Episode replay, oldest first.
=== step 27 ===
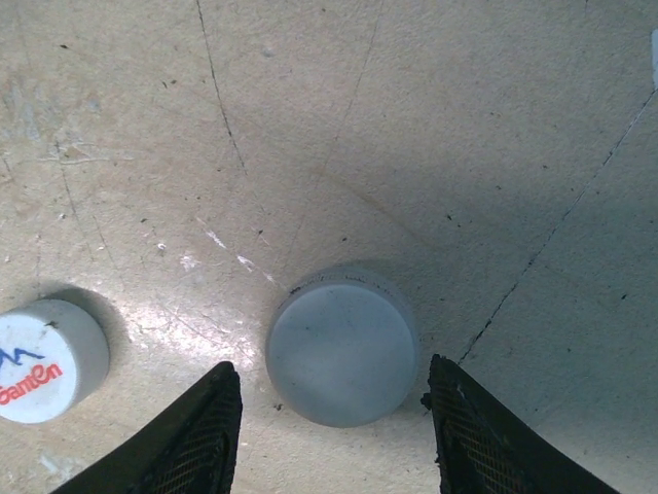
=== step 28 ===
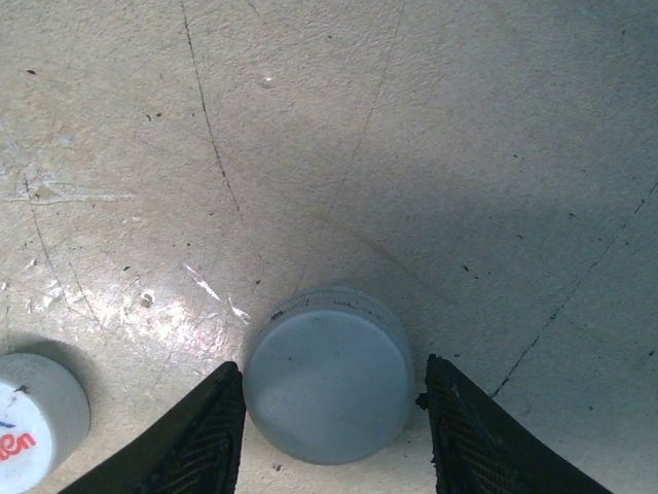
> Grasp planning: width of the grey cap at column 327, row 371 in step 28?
3.6 cm
